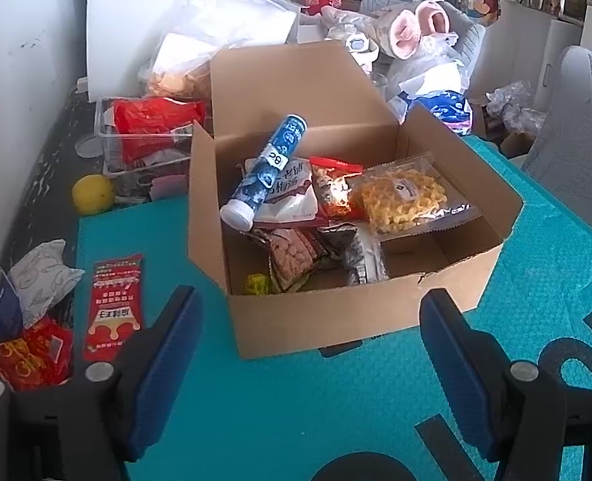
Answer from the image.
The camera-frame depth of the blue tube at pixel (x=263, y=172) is 38 cm.
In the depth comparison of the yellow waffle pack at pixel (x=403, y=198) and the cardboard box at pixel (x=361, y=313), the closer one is the cardboard box.
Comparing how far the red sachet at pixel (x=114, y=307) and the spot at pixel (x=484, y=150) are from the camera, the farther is the spot at pixel (x=484, y=150).
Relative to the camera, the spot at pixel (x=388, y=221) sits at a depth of 36 cm.
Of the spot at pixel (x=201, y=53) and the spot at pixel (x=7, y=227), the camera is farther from the spot at pixel (x=201, y=53).
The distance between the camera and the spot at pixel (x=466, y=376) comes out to 8 cm.
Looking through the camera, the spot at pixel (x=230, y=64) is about 55 cm away.
